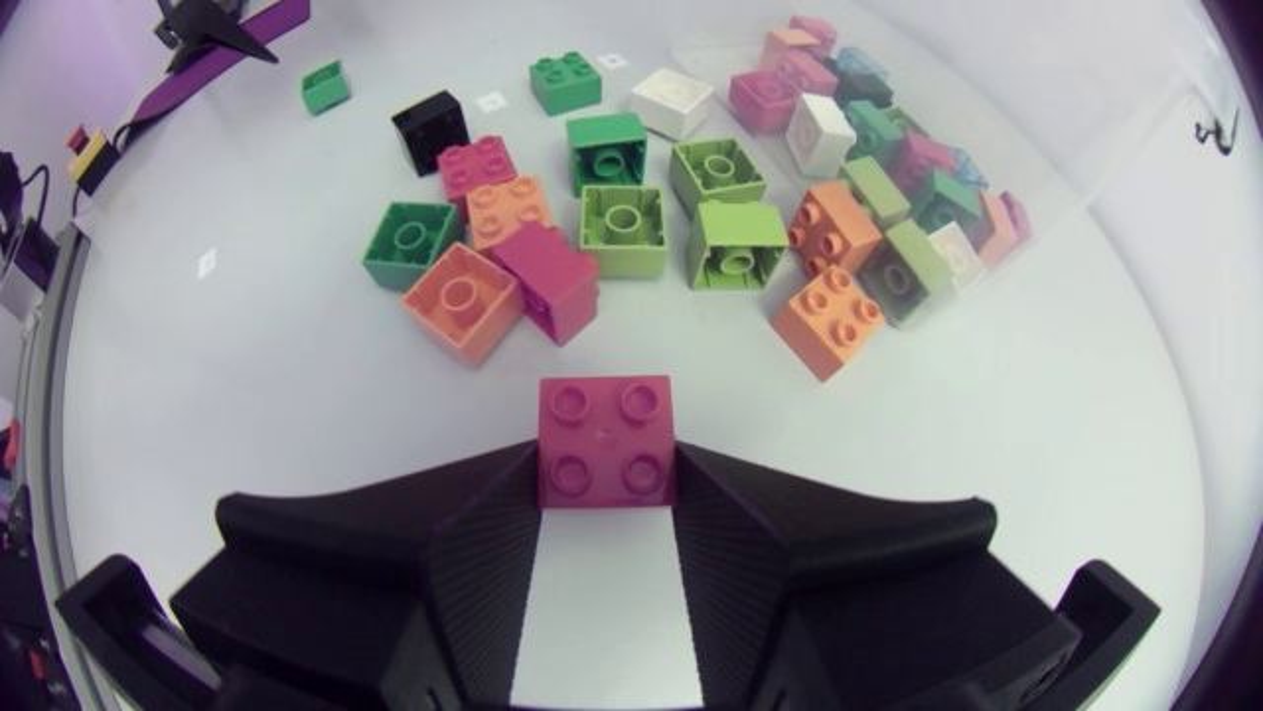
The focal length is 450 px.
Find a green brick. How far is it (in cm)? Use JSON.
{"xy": [419, 230], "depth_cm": 16.4}
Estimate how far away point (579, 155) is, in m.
0.180
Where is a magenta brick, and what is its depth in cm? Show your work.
Location: (606, 431)
Edge pixels: (539, 441), (673, 441)
Size in pixels = 673 - 539 = 134 px
Actual size ≈ 2.9 cm
Depth = focal length · actual size / size in pixels = 450 · 2.9 / 134 = 9.7 cm
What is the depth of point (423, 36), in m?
0.279
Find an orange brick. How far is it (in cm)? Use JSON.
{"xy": [825, 322], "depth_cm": 15.0}
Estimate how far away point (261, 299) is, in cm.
17.1
